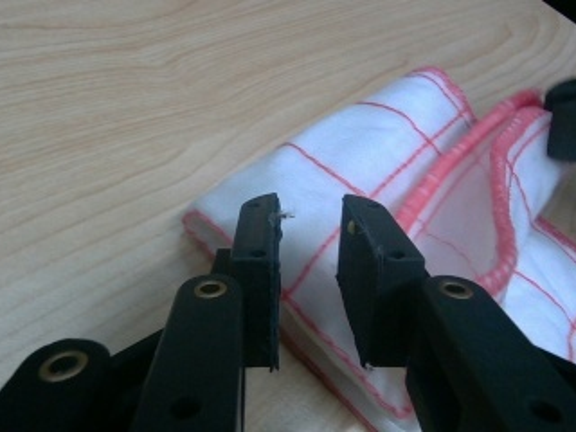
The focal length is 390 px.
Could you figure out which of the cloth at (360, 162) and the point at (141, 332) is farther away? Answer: The cloth at (360, 162)
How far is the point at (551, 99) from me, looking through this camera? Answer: 15.0 cm
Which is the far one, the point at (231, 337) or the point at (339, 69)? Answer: The point at (339, 69)
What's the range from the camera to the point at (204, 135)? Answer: 16.4 cm
